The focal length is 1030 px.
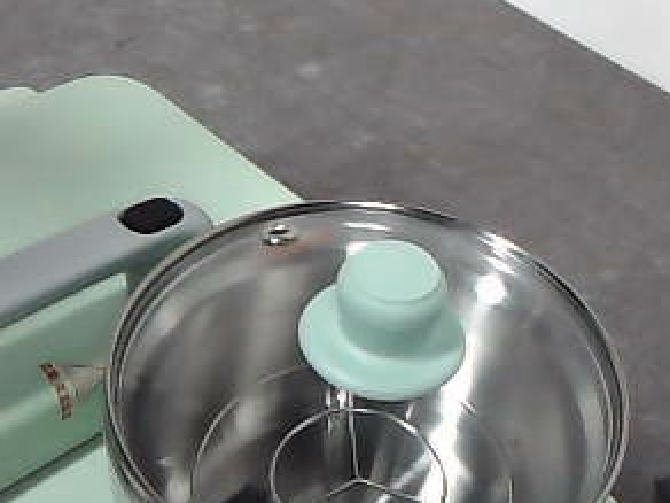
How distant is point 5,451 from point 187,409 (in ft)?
0.210

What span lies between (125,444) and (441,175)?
37.8 centimetres

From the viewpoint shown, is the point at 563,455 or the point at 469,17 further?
the point at 469,17

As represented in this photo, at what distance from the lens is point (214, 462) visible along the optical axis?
0.355m

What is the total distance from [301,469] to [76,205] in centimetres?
15.6

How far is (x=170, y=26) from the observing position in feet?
2.400

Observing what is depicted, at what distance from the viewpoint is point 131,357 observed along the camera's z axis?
0.325 m

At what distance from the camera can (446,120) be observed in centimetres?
68.3

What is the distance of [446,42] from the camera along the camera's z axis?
0.763 metres

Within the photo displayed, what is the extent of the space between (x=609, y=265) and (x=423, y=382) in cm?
32.9

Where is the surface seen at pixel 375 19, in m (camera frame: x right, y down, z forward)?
(0.030, -0.172, 0.774)

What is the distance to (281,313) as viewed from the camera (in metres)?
0.364

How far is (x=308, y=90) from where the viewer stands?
2.275ft

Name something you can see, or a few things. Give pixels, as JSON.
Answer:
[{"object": "wire rack", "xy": [363, 490]}]

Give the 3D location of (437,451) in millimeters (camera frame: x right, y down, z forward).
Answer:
(33, 65, 331)

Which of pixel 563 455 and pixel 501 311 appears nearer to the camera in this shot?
pixel 563 455

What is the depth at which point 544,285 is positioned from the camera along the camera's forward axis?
346mm
